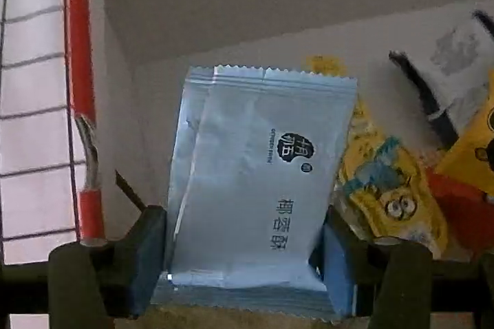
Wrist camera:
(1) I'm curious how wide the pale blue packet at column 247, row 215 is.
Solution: 43 mm.
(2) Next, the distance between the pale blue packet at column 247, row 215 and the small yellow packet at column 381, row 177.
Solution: 117 mm.
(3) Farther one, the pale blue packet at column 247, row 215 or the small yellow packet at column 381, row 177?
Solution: The small yellow packet.
